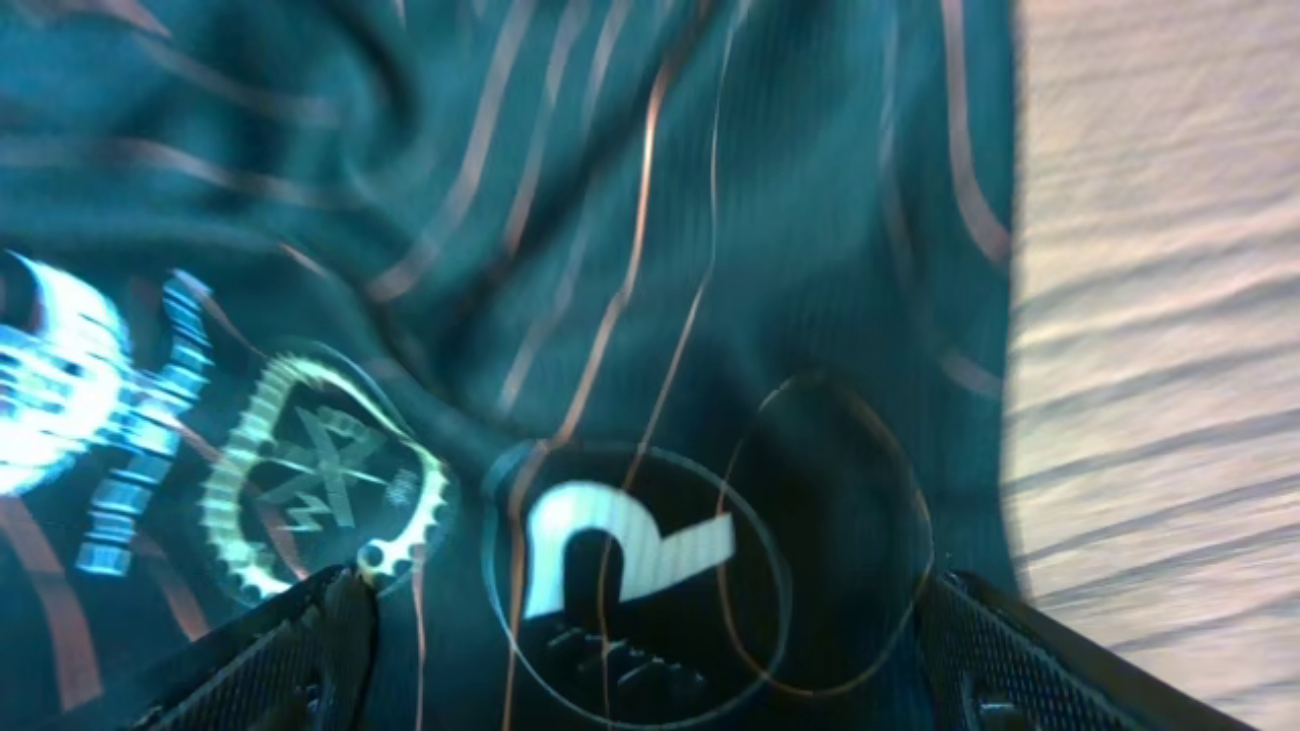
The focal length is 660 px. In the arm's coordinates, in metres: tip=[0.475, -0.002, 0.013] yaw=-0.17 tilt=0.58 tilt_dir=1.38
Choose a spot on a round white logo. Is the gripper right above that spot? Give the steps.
Round white logo: pixel (608, 569)
Going straight down, the gripper lands at: (642, 586)
Error right in the picture ≈ -0.005 m
Error up in the picture ≈ 0.002 m
Picture right, in the arm's axes = (cos(yaw), sin(yaw)) = (cos(-0.17), sin(-0.17)) = (0.986, -0.169)
Picture up, in the arm's axes = (-sin(yaw), cos(yaw)) = (0.169, 0.986)
Move = error right × picture right + error up × picture up = -0.005 × (0.986, -0.169) + 0.002 × (0.169, 0.986) = (-0.005, 0.003) m
Target = tip + move = (0.475, -0.002) + (-0.005, 0.003) = (0.470, 0.001) m
Length of the move = √((-0.005)² + 0.003²) = 0.006 m
Lined up (within 0.02 m)? 0.006 < 0.02, so yes
